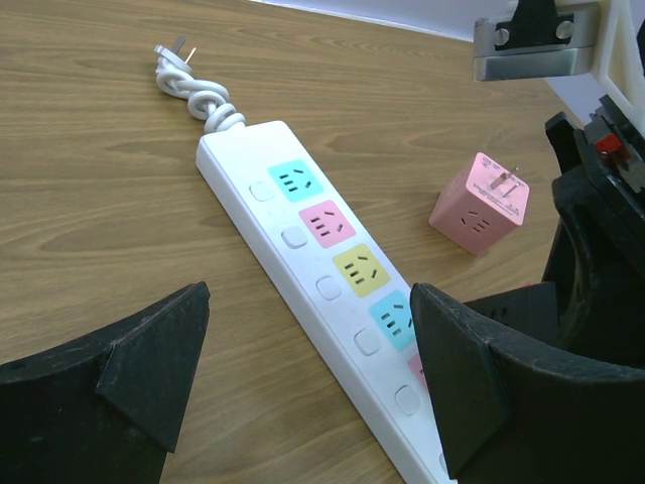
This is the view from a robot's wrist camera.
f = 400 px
Q: How would the fingertips need to move, in cm along the camera axes x right, y down, z forward, to reach the small metal prong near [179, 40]? Give x, y, z.
A: -13.3, -21.3, 22.3
Q: Determine where the pink cube adapter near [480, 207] lies with respect to the gripper's fingertips, reporting x, y, z in cm with camera axes x right, y down, z forward.
A: 13.8, -5.1, 18.5
Q: Using the camera's axis convention (x right, y down, z forward), give the vector in cm that goes from the gripper's fingertips to the power strip.
A: 2.0, 1.3, 11.0
